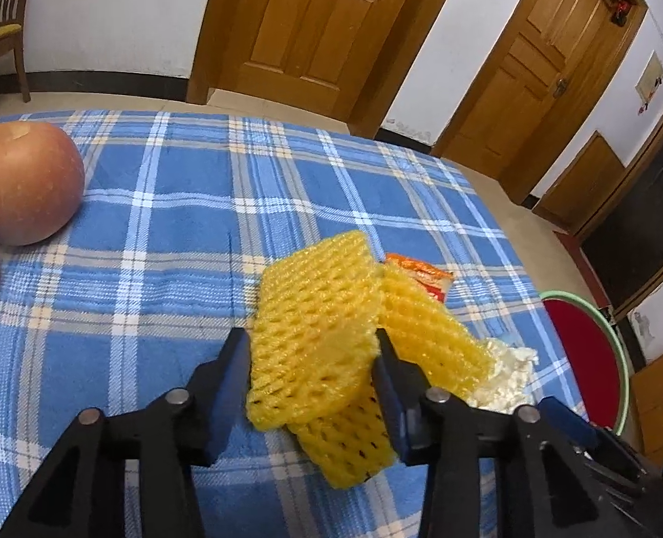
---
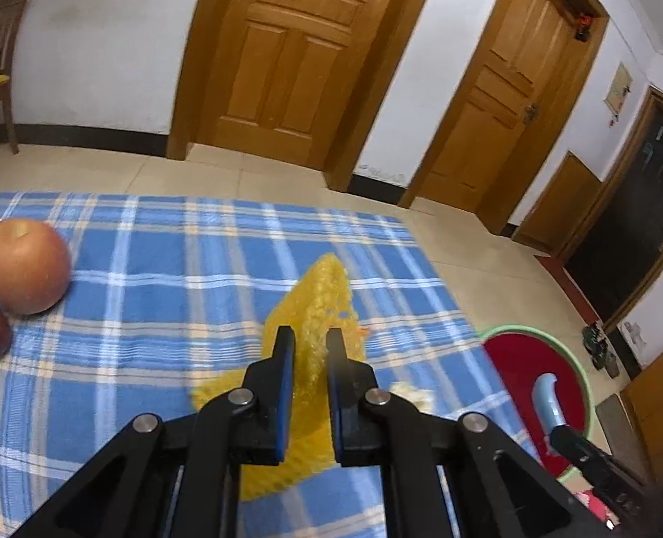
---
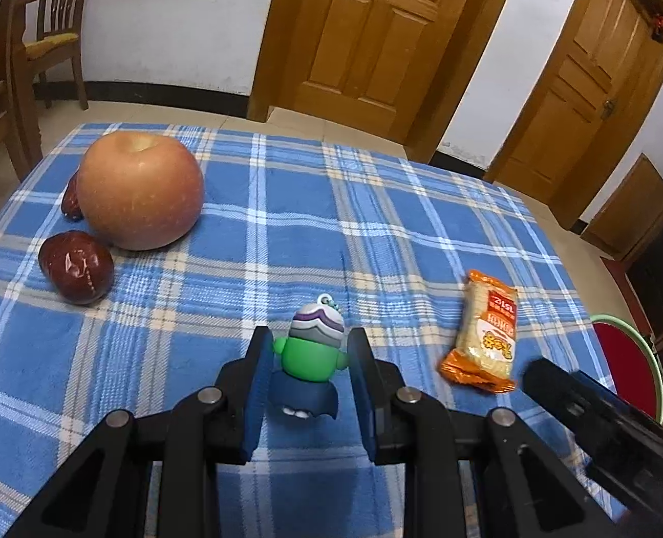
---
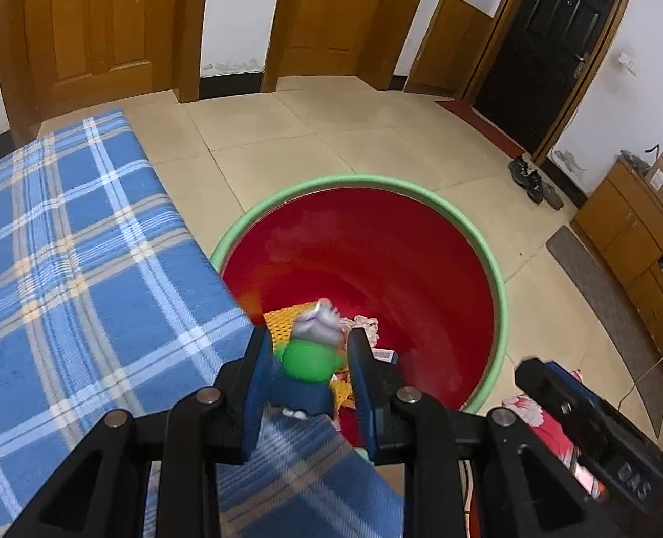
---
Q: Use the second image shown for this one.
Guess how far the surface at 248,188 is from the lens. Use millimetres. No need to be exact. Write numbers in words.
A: one thousand four hundred twenty-eight millimetres
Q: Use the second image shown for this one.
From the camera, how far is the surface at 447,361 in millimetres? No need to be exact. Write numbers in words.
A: two hundred seventy-one millimetres
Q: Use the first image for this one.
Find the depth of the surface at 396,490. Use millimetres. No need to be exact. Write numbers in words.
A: one hundred twenty millimetres
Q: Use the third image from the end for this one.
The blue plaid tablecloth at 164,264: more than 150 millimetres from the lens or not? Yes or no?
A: yes
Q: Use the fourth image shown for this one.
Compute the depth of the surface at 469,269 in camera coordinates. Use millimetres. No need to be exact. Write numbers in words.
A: two hundred seventy-six millimetres
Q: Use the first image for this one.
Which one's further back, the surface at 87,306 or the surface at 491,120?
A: the surface at 491,120
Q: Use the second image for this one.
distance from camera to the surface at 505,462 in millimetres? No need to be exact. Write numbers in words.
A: fifty-three millimetres
